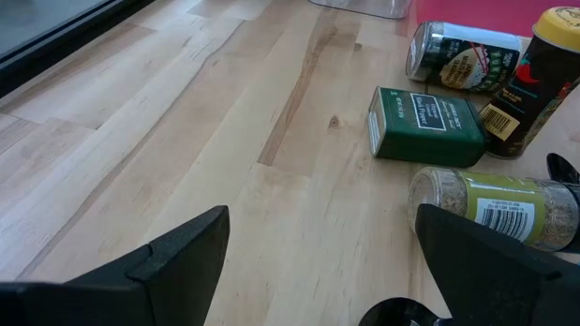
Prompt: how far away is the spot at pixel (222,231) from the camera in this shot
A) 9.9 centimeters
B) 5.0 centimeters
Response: A)

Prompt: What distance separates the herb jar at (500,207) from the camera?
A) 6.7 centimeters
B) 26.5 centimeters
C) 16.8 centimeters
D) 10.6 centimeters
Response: C)

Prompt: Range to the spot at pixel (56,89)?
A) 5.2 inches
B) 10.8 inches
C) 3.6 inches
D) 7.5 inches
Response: B)

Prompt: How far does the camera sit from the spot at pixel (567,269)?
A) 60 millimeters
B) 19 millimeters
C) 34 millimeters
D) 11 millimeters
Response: A)

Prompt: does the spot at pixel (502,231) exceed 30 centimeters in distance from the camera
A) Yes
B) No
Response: B)

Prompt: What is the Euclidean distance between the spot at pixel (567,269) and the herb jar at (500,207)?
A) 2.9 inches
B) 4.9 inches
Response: B)

